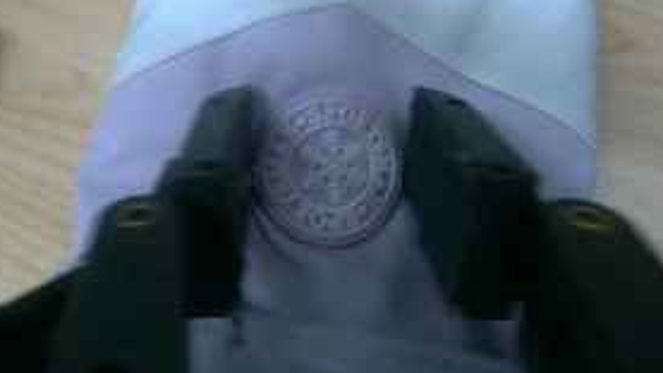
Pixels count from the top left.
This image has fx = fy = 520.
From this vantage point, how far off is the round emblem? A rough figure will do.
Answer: Its depth is about 9cm.
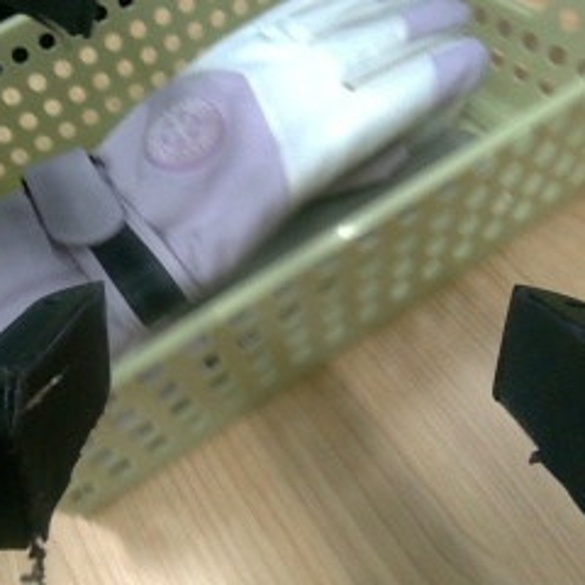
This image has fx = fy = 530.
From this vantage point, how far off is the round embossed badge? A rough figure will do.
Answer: Its depth is about 19cm.
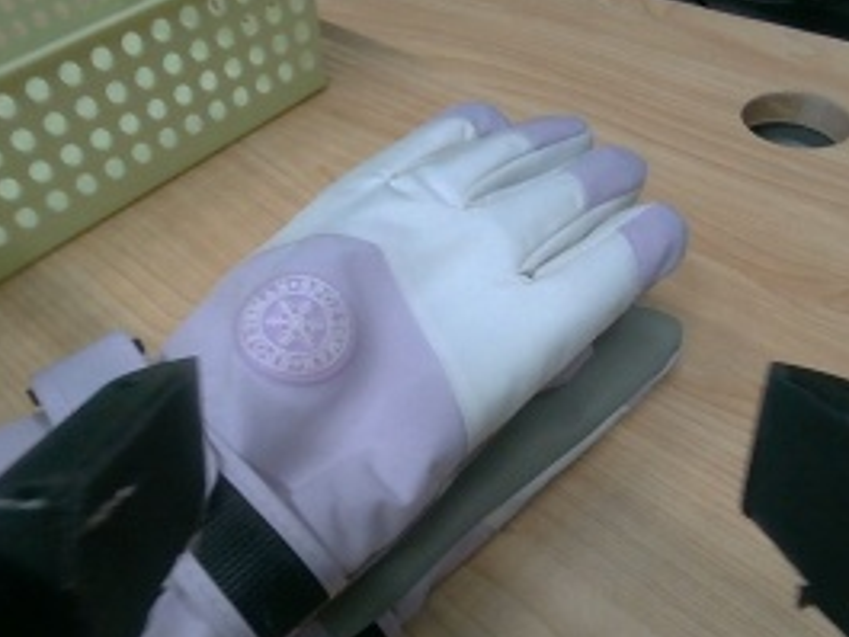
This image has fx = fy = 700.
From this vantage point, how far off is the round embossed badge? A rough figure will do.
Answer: Its depth is about 17cm.
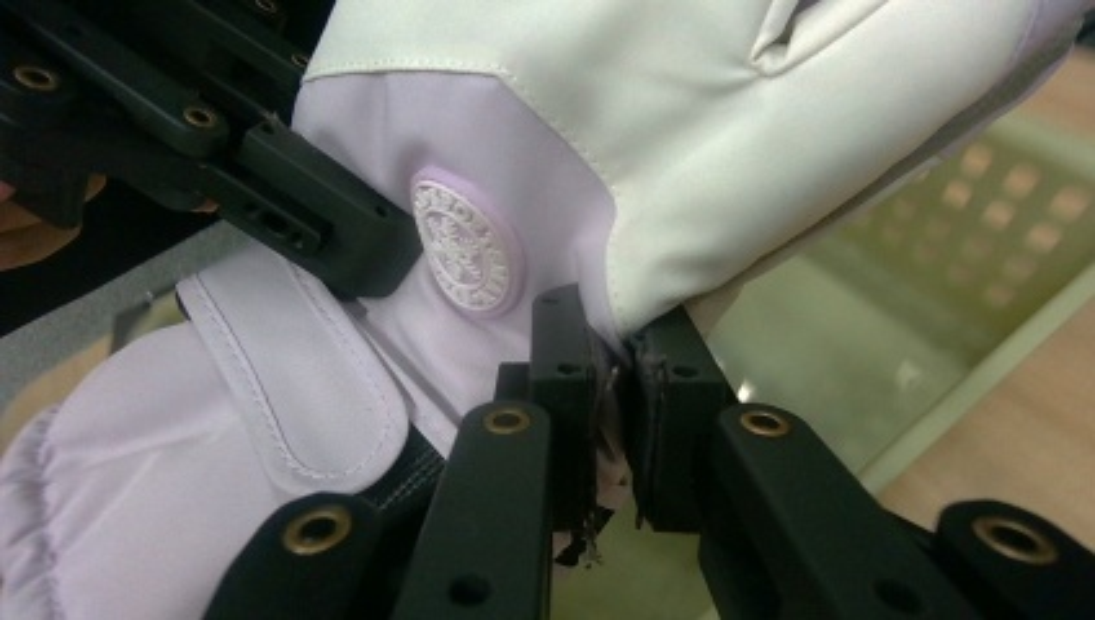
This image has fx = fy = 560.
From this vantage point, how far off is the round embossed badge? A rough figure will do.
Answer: Its depth is about 10cm.
